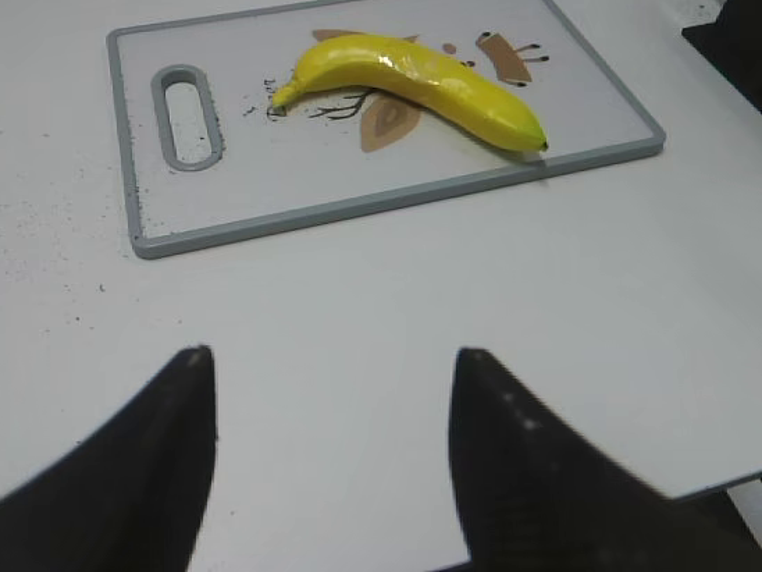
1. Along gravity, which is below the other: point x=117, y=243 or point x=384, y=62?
Point x=117, y=243
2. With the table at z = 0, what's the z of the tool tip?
8.2 inches
